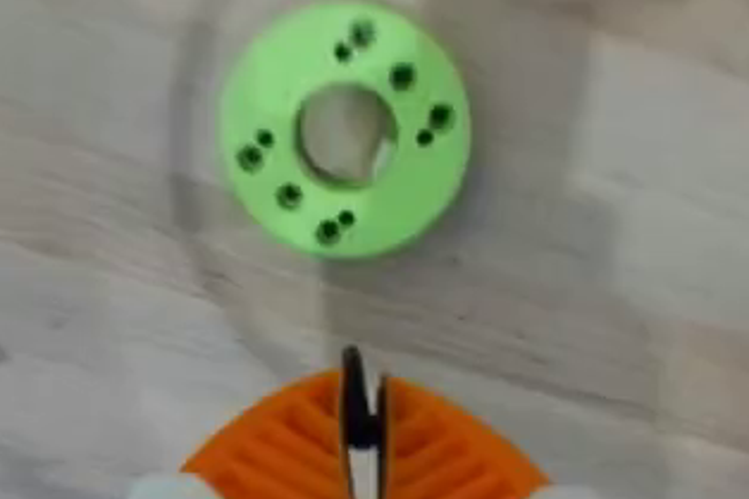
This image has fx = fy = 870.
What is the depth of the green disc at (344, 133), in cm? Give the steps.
Real size ≈ 8.9 cm
Edges: (344, 1), (344, 256)
Size in the image = 256 - 1 = 255 px
Depth = focal length * real size / size in the image = 870 * 8.9 / 255 = 30.4 cm
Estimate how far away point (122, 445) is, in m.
0.385
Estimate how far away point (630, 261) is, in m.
0.348
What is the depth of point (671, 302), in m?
0.354
